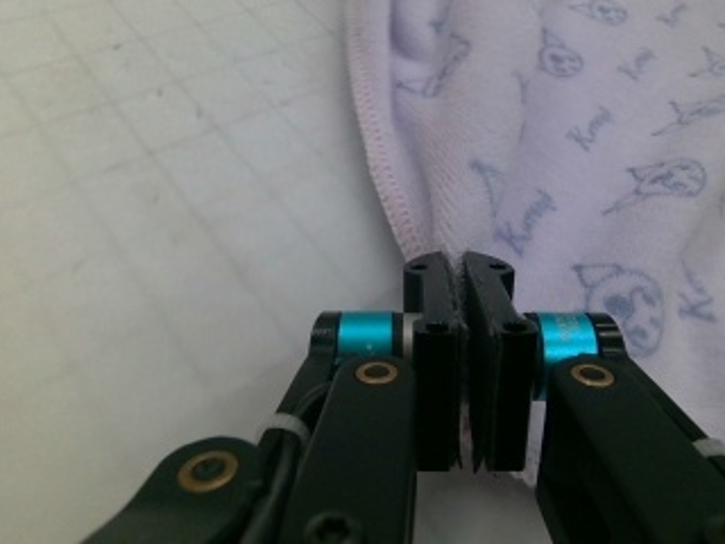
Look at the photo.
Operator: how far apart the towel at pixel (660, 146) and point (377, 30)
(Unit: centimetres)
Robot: 9.9 cm.
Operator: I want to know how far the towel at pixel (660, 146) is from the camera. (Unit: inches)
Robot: 5.9 in.
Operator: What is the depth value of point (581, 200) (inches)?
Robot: 5.1 in.
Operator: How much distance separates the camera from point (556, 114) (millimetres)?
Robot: 154 mm.
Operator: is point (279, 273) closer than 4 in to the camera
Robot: No.
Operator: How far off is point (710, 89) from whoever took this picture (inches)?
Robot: 6.6 in.
